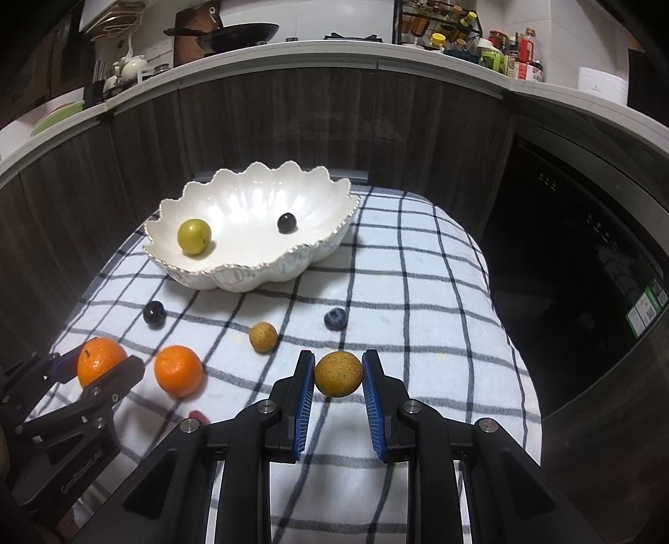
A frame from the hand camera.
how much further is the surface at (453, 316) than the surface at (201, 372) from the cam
~2.5 inches
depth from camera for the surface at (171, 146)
~24.9 inches
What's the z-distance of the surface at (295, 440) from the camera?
~2.5 inches
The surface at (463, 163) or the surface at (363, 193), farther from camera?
the surface at (463, 163)
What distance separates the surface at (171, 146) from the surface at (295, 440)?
~37.1 inches
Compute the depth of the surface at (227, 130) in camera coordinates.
~24.0 inches
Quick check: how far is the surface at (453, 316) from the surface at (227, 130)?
~30.0 inches
